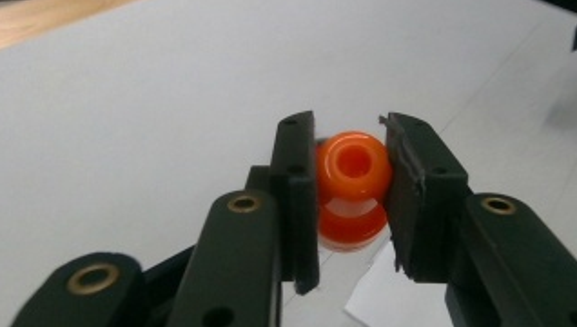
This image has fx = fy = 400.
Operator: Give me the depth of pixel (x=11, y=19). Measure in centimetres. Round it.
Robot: Estimated at 38 centimetres.
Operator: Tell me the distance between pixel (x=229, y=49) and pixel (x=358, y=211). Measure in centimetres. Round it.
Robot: Approximately 27 centimetres.
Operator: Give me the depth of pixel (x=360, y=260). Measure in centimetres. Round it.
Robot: The depth is 21 centimetres.
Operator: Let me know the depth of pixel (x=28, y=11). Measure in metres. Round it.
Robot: That's 0.39 metres.
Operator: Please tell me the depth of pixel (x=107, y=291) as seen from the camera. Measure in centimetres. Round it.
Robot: Depth: 6 centimetres.
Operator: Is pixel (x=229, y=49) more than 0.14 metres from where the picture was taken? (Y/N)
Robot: Y
